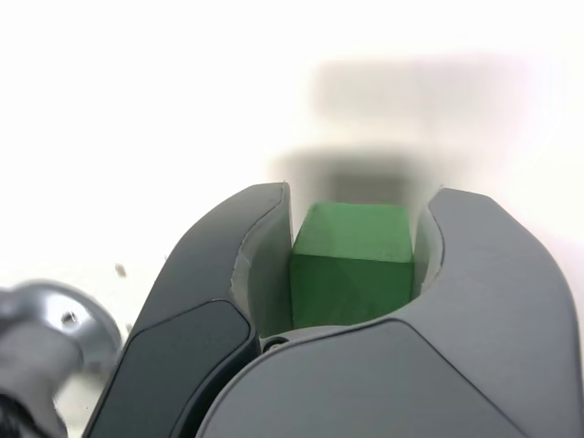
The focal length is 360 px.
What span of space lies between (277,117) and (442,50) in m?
0.092

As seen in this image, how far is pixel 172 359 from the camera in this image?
65mm

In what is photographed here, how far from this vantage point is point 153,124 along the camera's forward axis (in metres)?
0.217

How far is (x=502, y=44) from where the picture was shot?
175 millimetres

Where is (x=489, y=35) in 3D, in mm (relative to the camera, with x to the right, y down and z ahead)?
(99, -91, 174)

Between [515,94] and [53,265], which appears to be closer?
[515,94]

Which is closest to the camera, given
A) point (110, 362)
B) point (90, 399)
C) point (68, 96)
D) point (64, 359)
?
point (68, 96)

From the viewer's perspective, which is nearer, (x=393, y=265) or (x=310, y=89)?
(x=393, y=265)

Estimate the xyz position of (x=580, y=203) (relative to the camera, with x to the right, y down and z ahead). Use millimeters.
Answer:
(174, -10, 210)

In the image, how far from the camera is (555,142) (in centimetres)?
19.5

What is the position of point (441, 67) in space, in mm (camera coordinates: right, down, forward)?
(79, -79, 183)

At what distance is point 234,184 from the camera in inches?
9.07

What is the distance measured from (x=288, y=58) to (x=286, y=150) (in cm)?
5.1

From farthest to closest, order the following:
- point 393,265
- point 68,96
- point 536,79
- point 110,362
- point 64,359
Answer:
point 110,362 → point 64,359 → point 68,96 → point 536,79 → point 393,265

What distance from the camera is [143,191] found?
9.48 inches

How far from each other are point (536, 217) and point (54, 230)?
333 mm

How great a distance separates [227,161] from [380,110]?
0.096m

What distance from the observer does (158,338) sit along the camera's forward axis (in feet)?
0.226

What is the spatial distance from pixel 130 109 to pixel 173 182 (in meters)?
0.051

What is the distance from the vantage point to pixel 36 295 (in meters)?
0.284

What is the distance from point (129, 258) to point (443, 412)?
26.5 centimetres

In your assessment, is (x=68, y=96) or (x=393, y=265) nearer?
(x=393, y=265)

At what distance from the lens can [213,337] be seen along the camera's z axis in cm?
6.8
